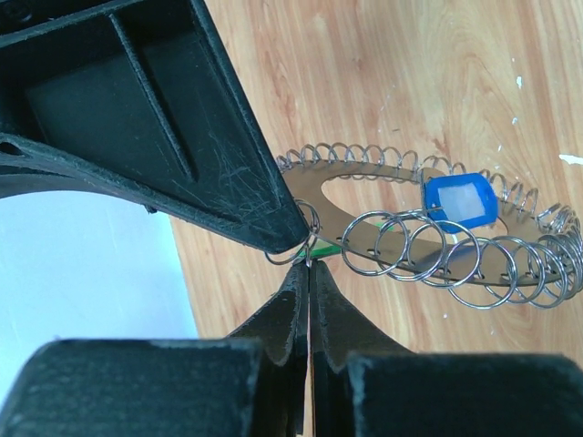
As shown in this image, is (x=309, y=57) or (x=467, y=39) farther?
(x=309, y=57)

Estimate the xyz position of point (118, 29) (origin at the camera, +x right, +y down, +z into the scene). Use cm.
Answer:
(-4.6, -5.1, 10.8)

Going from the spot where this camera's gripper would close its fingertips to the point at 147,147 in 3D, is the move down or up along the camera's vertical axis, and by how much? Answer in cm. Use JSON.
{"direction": "up", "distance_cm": 3.9}

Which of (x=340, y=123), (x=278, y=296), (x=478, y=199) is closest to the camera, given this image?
(x=278, y=296)

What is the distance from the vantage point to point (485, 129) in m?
0.286

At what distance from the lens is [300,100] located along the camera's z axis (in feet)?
1.377

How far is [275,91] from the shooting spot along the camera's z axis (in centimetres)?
44.6

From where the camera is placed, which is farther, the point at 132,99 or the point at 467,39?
the point at 467,39

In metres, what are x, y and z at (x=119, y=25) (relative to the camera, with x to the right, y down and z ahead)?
(-0.046, -0.052, 0.108)

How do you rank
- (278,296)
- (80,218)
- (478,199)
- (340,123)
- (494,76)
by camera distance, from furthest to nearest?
(80,218), (340,123), (494,76), (478,199), (278,296)

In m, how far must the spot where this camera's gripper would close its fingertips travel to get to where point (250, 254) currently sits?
0.388

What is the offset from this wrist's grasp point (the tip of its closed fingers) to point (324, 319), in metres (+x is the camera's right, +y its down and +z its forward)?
(0.000, 0.004, -0.059)

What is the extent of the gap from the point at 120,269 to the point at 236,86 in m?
0.607

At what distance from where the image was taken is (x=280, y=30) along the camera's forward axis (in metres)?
0.426

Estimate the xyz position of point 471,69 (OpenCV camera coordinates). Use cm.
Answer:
(13.5, -11.2, 28.7)

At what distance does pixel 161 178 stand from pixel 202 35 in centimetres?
4.3

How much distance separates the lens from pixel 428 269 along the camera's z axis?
0.134 meters

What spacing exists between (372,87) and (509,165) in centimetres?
13.9

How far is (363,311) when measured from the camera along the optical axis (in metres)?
0.401

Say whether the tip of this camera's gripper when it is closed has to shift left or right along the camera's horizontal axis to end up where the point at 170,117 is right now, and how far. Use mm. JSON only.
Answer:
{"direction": "left", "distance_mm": 42}

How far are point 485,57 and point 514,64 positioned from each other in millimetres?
21

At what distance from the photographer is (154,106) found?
11.2 centimetres

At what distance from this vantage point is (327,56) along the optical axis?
384 mm

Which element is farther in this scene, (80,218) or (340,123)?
(80,218)

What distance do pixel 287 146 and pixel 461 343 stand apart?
10.56 inches

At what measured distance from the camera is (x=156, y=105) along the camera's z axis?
0.366ft
